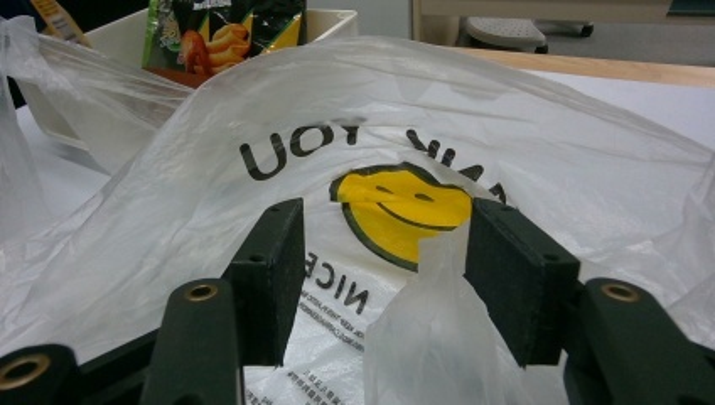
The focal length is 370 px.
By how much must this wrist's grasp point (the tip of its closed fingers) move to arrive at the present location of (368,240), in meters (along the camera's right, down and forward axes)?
(-0.001, 0.018, 0.128)

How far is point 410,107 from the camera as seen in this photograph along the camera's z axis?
0.19 metres

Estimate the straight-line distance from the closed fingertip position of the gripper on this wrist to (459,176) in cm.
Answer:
9.6

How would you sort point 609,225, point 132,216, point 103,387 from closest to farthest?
1. point 103,387
2. point 609,225
3. point 132,216

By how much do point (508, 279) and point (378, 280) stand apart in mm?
145

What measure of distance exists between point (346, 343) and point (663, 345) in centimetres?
16.1

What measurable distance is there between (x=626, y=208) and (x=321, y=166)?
156mm

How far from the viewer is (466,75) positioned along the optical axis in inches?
6.13

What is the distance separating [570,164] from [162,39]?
457mm

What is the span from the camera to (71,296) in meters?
0.18

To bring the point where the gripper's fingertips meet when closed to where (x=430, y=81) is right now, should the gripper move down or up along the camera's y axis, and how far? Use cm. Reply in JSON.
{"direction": "up", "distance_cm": 6.2}

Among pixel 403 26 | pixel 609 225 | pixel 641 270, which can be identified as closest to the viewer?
pixel 641 270

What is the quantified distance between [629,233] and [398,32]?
1521 millimetres

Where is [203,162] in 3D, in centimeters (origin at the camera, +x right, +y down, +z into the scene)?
(-7.9, -2.0, 18.7)

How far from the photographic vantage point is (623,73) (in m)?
0.40

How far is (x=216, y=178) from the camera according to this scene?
19.8cm

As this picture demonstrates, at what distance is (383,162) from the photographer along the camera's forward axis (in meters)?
0.22

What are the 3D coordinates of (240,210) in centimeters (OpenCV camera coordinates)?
(-6.8, 0.5, 21.5)

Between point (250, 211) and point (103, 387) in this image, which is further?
point (250, 211)

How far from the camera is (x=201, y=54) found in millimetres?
342

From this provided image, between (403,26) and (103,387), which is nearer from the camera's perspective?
(103,387)

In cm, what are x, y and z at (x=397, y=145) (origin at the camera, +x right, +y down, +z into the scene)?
(2.3, -3.3, 21.4)

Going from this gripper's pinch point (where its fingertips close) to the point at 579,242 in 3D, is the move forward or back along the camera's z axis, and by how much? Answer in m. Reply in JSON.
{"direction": "forward", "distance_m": 0.041}

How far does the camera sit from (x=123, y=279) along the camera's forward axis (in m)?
0.19

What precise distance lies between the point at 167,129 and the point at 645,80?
0.45 m

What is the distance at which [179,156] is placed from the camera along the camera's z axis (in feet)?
0.58
